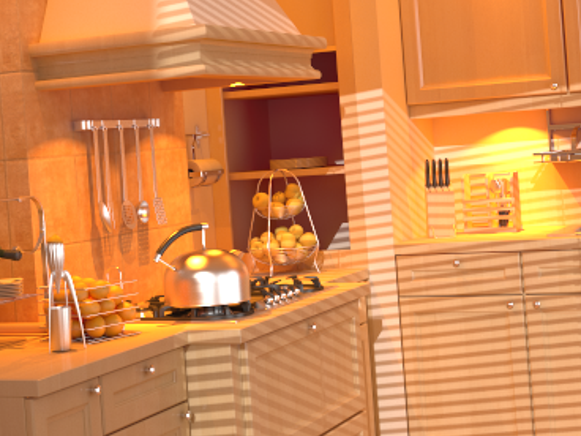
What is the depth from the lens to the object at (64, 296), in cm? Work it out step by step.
Opposite edges: (60, 241), (66, 352)
Real size across the line of sight ≈ 27.1 cm
Size in pixels = √((66 - 60)² + (352 - 241)²) = 111 px
Focal length ≈ 1400 px
Distance = focal length · real size / size in pixels = 1400 · 27.1 / 111 = 341.8 cm
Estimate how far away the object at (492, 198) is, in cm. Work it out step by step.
Opposite edges: (492, 173), (492, 232)
Real size across the line of sight ≈ 22.4 cm
Size in pixels = 232 - 173 = 59 px
Distance = focal length · real size / size in pixels = 1400 · 22.4 / 59 = 531.5 cm
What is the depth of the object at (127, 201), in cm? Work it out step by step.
Opposite edges: (120, 125), (131, 230)
Real size across the line of sight ≈ 32.4 cm
Size in pixels = √((131 - 120)² + (230 - 125)²) = 106 px
Distance = focal length · real size / size in pixels = 1400 · 32.4 / 106 = 427.9 cm
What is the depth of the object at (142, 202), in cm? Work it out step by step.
Opposite edges: (139, 128), (142, 224)
Real size across the line of sight ≈ 30.2 cm
Size in pixels = √((142 - 139)² + (224 - 128)²) = 96 px
Distance = focal length · real size / size in pixels = 1400 · 30.2 / 96 = 440.4 cm
